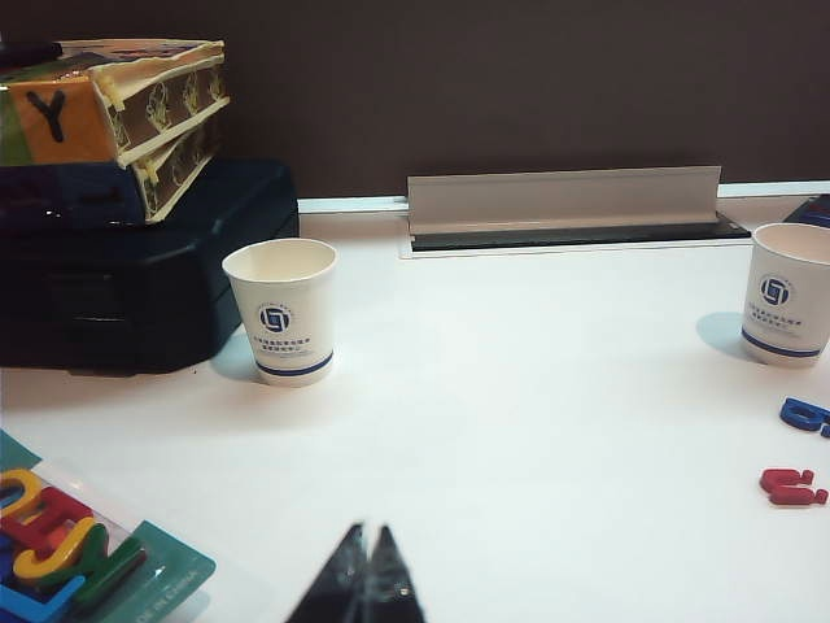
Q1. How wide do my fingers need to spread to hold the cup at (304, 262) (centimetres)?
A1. 5.9 centimetres

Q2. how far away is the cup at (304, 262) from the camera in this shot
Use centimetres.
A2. 41.7 centimetres

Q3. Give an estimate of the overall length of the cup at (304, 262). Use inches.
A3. 4.0 inches

